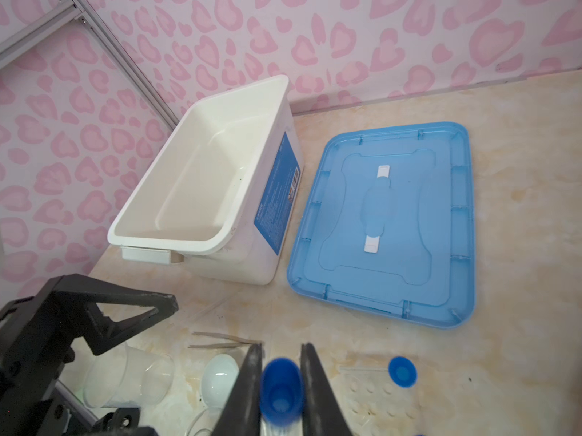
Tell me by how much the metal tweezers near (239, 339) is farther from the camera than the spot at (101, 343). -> 19.1 centimeters
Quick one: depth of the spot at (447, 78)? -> 52.1 centimeters
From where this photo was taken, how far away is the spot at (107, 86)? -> 70.6 centimeters
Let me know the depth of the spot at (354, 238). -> 39.6 centimeters
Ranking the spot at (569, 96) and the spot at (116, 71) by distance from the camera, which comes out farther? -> The spot at (116, 71)
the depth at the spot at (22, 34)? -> 52.9 centimeters
